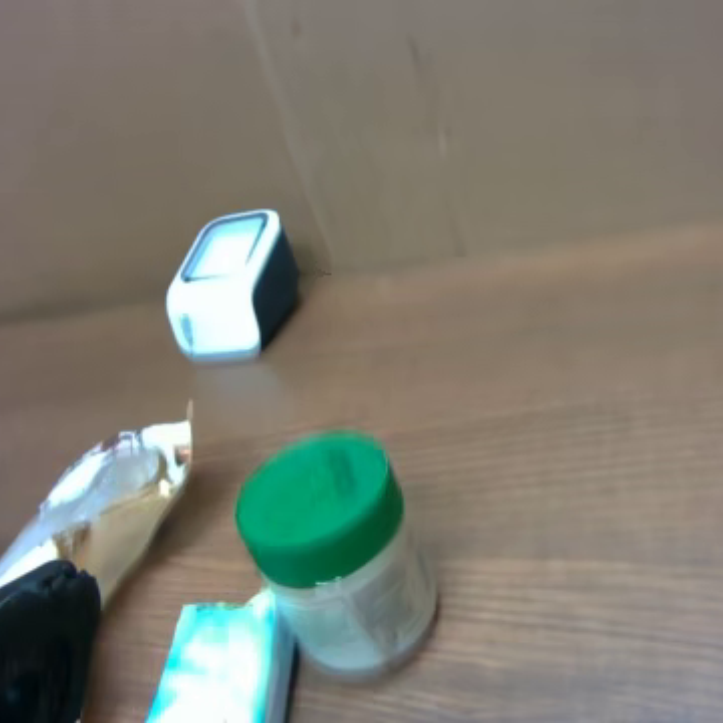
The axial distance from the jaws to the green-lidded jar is 11.6 cm.
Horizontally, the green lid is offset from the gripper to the left.
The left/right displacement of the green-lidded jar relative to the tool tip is 3.9 cm to the left.
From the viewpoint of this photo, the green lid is 25.3 cm away.
